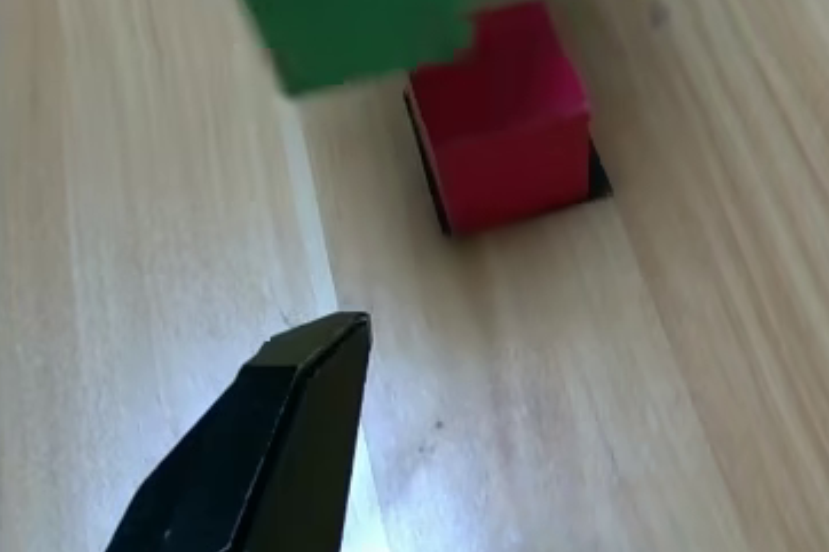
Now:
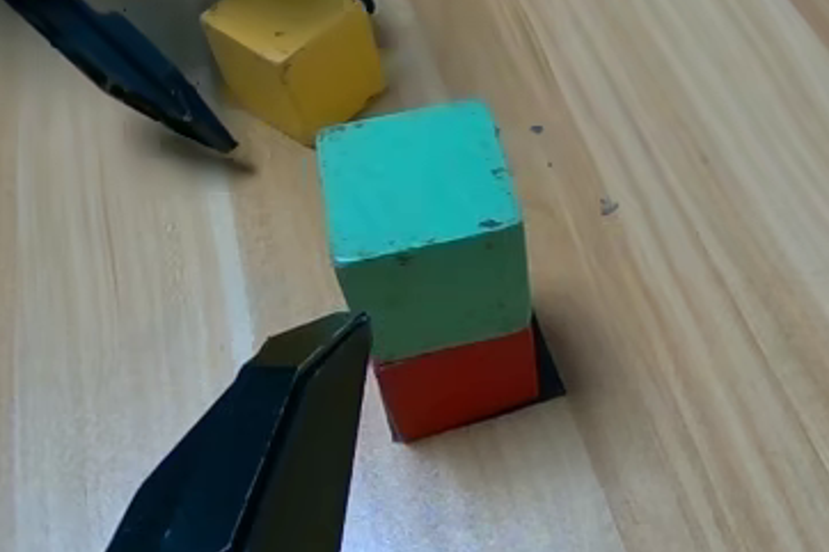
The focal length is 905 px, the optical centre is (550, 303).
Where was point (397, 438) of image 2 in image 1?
[448, 231]
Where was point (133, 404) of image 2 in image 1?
[184, 192]
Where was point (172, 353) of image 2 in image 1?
[221, 145]
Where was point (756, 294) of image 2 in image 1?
[807, 106]
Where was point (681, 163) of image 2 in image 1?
out of view
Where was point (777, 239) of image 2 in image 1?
out of view
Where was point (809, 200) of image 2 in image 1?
out of view
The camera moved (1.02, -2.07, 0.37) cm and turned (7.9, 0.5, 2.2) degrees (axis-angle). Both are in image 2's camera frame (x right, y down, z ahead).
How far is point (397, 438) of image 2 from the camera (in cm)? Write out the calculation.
In image 1: (448, 231)
Lens distortion: small
With the camera's turn undone = (448, 231) rotated by (-7.9, -0.5, -2.2) degrees = (440, 360)
Disparity in y = 360 - 438 = -78 px
Pixels from centre = 360 - 303 = 57 px
Depth = (focal length × move down - pixels from centre × move ahead) / disparity = (905 × (-2.07) - 57 × 0.37) / (-78) = (-1873.35 - 21.09) / (-78) = -1894.44 / (-78) = 24.3 cm
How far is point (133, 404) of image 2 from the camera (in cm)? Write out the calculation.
In image 1: (184, 192)
Lens distortion: small
With the camera's turn undone = (184, 192) rotated by (-7.9, -0.5, -2.2) degrees = (176, 331)
Disparity in y = 331 - 404 = -73 px
Pixels from centre = 331 - 303 = 28 px
Depth = (focal length × move down - pixels from centre × move ahead) / disparity = (905 × (-2.07) - 28 × 0.37) / (-73) = (-1873.35 - 10.36) / (-73) = -1883.71 / (-73) = 25.8 cm
